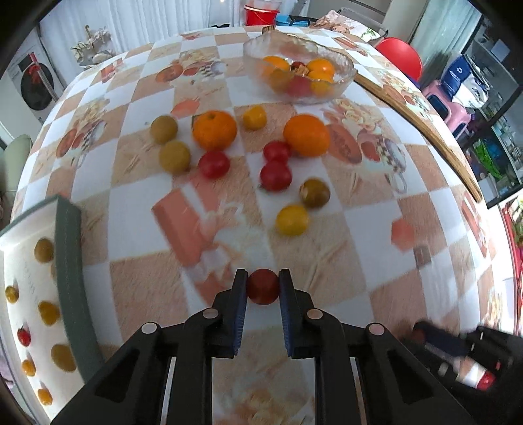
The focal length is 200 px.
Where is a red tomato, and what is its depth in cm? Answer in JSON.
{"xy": [262, 286], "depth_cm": 11.0}
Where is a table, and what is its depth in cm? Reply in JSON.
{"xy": [376, 235], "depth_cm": 14.6}
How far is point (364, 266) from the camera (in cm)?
13.8
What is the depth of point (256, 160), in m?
0.159
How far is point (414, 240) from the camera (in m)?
0.148
